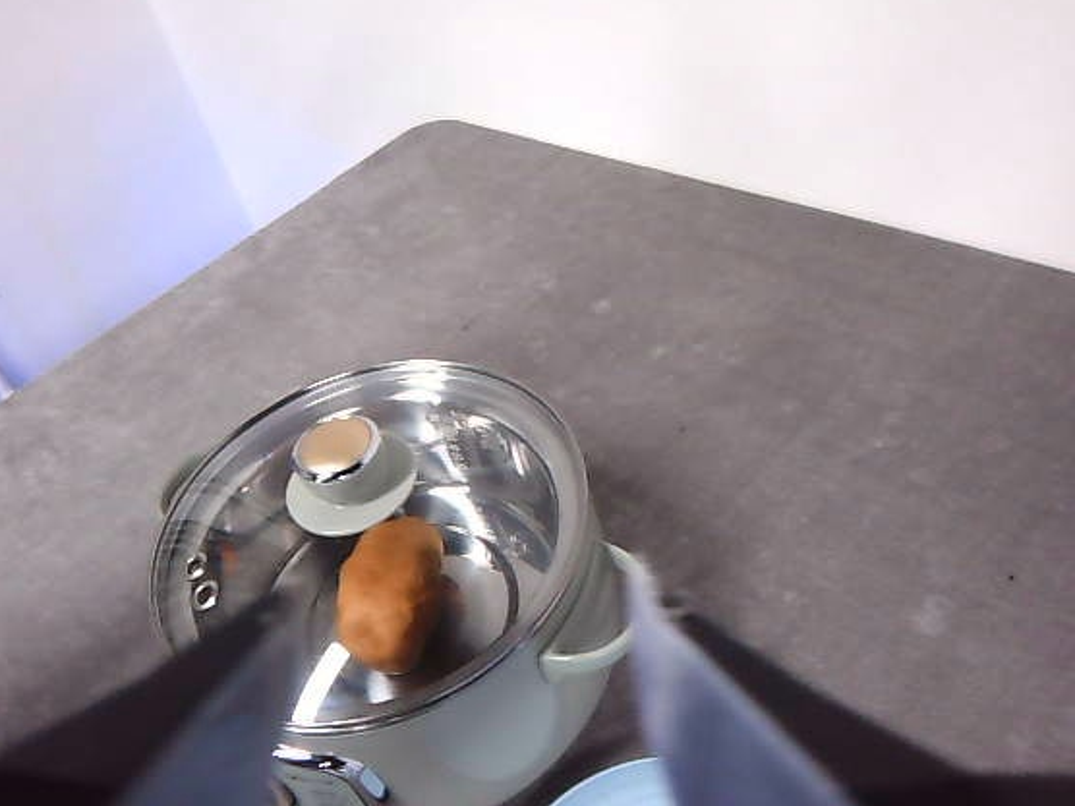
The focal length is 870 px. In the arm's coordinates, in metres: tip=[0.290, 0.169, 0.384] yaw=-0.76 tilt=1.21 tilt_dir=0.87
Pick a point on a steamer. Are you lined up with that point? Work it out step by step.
Steamer: pixel (474, 745)
Where the gripper would land if it went straight down: below the image
Error right in the image ≈ -0.039 m
Error up in the image ≈ 0.125 m
Image right, in the arm's axes = (cos(yaw), sin(yaw)) = (cos(-0.76), sin(-0.76)) = (0.725, -0.689)
Image up, in the arm's axes = (-sin(yaw), cos(yaw)) = (0.689, 0.725)
Move = error right × image right + error up × image up = -0.039 × (0.725, -0.689) + 0.125 × (0.689, 0.725) = (0.058, 0.117) m
New position = tip + move = (0.290, 0.169) + (0.058, 0.117) = (0.348, 0.286) m
Distance to move = √(0.058² + 0.117²) = 0.131 m
Lined up (within 0.02 m)? 0.131 ≥ 0.02, so no
